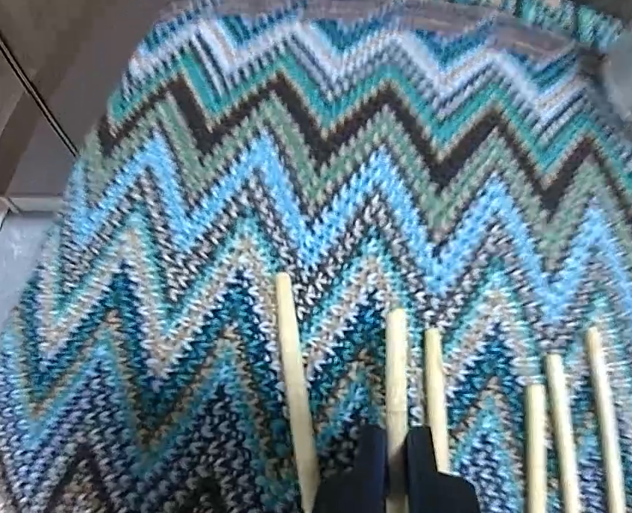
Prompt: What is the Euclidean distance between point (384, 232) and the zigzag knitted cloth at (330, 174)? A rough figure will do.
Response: 30 millimetres

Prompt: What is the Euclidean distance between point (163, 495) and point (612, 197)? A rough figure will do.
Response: 205 millimetres

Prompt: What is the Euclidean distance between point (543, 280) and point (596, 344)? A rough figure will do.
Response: 31 millimetres

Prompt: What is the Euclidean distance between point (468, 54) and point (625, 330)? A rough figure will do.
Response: 140 millimetres

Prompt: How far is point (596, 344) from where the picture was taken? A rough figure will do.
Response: 139 millimetres

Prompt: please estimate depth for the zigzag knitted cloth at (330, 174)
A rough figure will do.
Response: 166 millimetres

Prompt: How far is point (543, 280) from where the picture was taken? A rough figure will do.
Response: 150 millimetres

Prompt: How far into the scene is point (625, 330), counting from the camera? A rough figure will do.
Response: 143 millimetres

